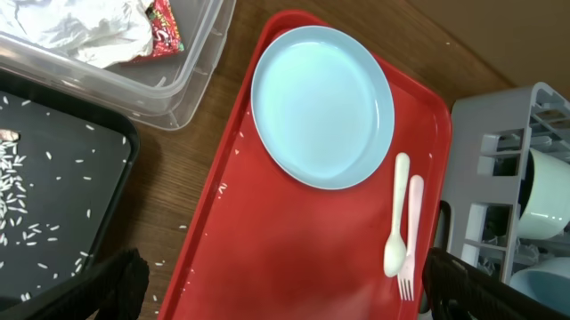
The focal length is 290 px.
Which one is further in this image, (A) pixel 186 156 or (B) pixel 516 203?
(B) pixel 516 203

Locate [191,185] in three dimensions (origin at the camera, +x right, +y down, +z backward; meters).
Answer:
(-0.091, 0.023, -0.281)

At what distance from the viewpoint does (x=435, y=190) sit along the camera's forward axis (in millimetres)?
392

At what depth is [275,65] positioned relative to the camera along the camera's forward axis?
1.047ft

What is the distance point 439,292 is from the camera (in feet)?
0.28

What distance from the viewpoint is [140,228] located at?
0.26 m

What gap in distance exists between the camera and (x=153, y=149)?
0.884 ft

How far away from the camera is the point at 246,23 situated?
12.50 inches

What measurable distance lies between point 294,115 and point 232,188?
0.11m

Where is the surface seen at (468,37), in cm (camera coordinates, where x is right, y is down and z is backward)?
(29.1, -19.6, -45.3)

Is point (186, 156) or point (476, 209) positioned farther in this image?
point (476, 209)

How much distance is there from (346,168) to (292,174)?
0.08 m

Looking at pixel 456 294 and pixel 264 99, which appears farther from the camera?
pixel 264 99

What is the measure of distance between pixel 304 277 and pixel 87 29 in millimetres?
307

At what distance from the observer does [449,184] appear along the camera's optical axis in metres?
0.39

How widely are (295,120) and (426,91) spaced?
0.677 ft

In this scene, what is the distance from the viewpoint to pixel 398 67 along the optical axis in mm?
404

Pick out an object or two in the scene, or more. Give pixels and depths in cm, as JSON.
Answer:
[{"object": "crumpled napkin", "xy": [81, 31], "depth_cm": 22.8}, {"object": "pale blue plate", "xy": [322, 106], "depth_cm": 34.1}, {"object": "white spoon", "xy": [398, 223], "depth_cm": 36.9}]
